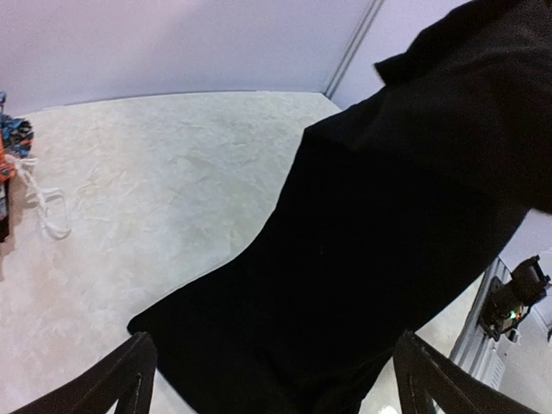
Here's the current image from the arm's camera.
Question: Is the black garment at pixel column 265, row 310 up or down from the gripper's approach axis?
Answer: Down.

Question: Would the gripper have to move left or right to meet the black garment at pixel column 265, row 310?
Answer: Left.

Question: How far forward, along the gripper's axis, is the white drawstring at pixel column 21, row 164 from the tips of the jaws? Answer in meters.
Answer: 0.184 m.

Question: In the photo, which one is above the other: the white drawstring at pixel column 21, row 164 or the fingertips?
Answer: The white drawstring at pixel column 21, row 164.

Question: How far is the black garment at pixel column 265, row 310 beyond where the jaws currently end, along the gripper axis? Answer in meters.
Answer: 0.157 m.

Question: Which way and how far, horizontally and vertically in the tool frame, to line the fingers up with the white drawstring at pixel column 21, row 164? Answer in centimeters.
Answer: Left 29.3 cm; up 2.1 cm.

